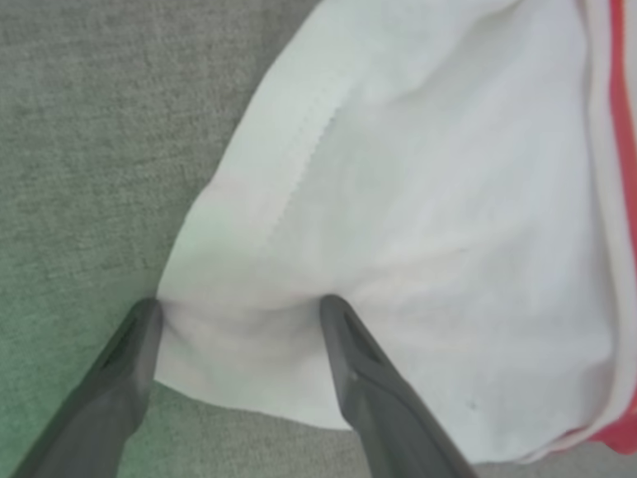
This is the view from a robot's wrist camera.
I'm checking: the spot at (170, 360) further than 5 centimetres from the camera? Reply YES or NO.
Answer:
YES
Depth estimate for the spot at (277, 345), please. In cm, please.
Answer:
9.5 centimetres
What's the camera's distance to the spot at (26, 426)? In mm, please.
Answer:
77 millimetres
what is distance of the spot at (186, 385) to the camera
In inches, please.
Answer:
3.5 inches
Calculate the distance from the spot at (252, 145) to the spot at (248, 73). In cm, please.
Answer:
1.4 centimetres
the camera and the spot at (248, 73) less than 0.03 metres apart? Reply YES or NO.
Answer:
NO
